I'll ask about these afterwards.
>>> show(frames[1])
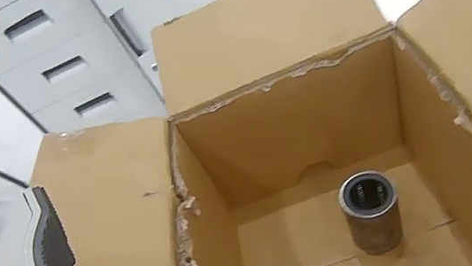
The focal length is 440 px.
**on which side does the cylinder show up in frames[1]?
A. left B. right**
B.

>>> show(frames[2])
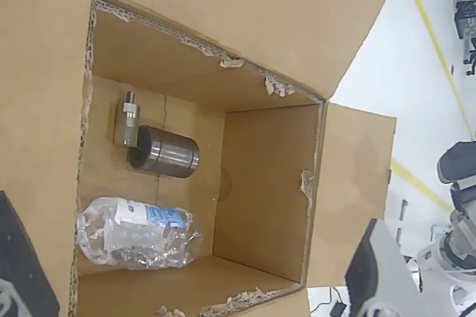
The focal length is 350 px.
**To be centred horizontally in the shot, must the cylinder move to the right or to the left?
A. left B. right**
B.

